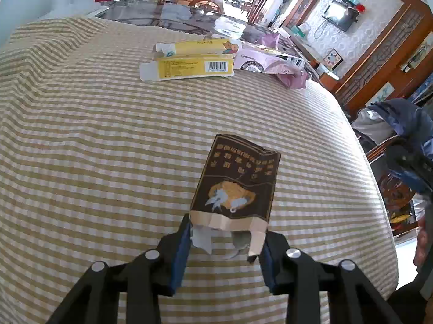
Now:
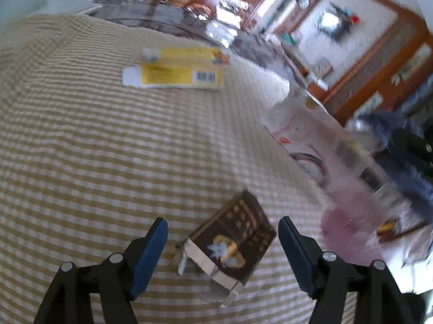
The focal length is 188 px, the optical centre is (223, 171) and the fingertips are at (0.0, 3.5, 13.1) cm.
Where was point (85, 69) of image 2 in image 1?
[101, 67]
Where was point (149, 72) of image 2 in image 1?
[165, 66]
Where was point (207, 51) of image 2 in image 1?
[217, 41]
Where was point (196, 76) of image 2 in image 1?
[209, 66]
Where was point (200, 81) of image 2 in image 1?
[213, 70]
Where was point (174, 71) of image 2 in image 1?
[188, 63]
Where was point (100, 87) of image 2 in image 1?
[117, 83]
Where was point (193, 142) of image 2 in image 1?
[211, 129]
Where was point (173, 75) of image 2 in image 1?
[187, 66]
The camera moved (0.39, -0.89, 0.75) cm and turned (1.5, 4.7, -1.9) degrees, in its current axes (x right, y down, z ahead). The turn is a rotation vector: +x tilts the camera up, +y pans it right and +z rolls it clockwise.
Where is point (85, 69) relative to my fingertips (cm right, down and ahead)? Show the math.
Same point in image 1: (101, 67)
Lens distortion: too large to triangulate
Depth by eye: about 16.7 cm
Right of the camera: about -17.8 cm
Down from the camera: about -13.2 cm
Offset = (right, down, depth) - fingertips = (-17.8, -13.2, 16.7) - (0.0, 3.5, 13.1) = (-17.8, -16.7, 3.6) cm
Between the fingers? no
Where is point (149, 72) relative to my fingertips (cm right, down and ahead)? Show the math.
Same point in image 1: (165, 66)
Lens distortion: too large to triangulate
Depth by eye: about 18.7 cm
Right of the camera: about -8.7 cm
Down from the camera: about -11.6 cm
Offset = (right, down, depth) - fingertips = (-8.7, -11.6, 18.7) - (0.0, 3.5, 13.1) = (-8.7, -15.1, 5.6) cm
Between the fingers? no
